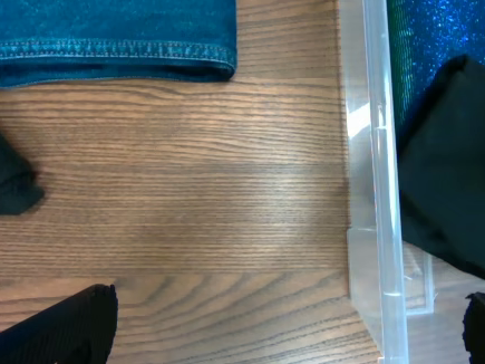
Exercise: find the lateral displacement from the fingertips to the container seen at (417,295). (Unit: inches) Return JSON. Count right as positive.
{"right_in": 4.4}
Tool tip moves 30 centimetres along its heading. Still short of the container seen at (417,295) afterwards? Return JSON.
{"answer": false}
